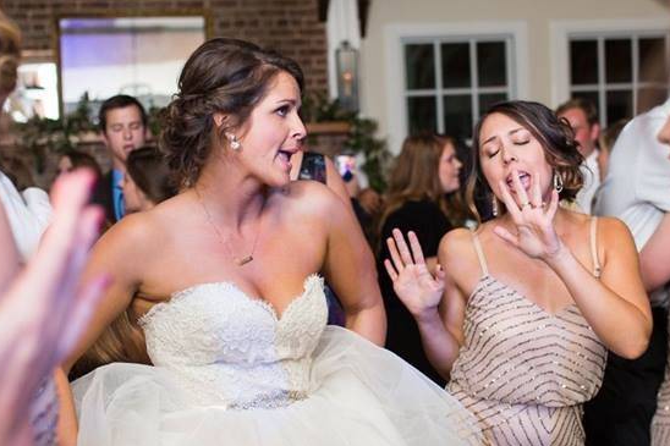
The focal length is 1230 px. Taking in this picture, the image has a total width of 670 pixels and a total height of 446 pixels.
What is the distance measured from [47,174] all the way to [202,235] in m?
6.23

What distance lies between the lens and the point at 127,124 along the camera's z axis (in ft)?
17.2

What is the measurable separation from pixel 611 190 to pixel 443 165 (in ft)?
5.15

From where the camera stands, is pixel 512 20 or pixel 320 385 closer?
pixel 320 385

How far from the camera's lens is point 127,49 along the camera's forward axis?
31.2ft

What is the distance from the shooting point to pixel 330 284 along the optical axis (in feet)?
10.2

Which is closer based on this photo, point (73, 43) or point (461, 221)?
point (461, 221)

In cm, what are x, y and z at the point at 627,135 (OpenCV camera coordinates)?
(87, -26, 365)

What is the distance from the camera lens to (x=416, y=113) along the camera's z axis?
32.5ft

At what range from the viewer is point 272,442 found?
2.51 meters

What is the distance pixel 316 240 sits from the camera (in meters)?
2.97

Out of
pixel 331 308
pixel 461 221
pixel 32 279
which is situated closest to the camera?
pixel 32 279

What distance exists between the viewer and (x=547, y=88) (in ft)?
32.5

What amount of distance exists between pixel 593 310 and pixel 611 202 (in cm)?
109

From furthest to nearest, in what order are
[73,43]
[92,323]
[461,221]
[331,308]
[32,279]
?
[73,43]
[461,221]
[331,308]
[92,323]
[32,279]

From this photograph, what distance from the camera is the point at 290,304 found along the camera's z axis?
2.79 meters

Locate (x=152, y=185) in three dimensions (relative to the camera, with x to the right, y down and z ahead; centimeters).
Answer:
(-58, -12, 391)

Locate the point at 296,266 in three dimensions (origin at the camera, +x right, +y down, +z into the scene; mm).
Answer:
(-91, 104, 2913)

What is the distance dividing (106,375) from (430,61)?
758 centimetres

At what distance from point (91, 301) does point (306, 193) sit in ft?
6.65

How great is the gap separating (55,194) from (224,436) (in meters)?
1.56

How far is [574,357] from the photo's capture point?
2893 mm
